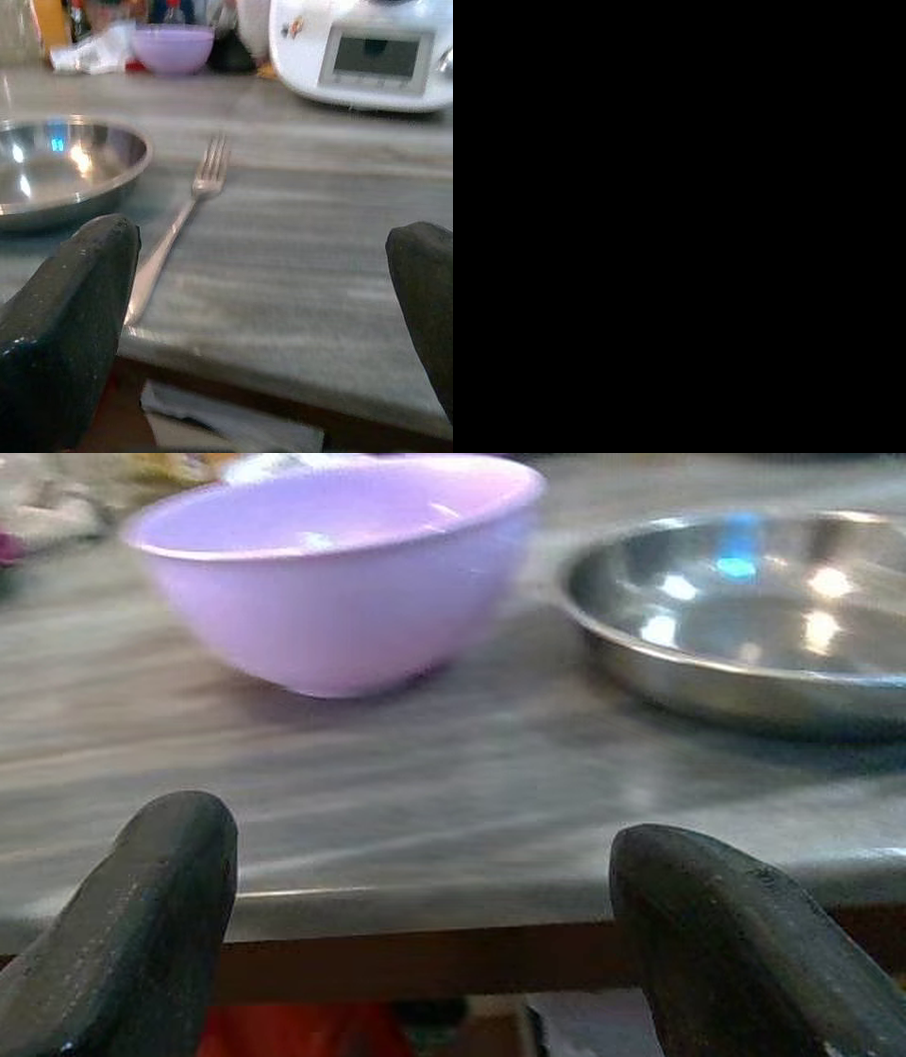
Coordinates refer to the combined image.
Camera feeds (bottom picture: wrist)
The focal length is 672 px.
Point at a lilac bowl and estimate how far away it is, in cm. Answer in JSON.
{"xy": [336, 565], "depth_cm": 18.7}
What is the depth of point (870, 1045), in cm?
5.5
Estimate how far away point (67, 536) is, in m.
0.51
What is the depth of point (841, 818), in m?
0.17
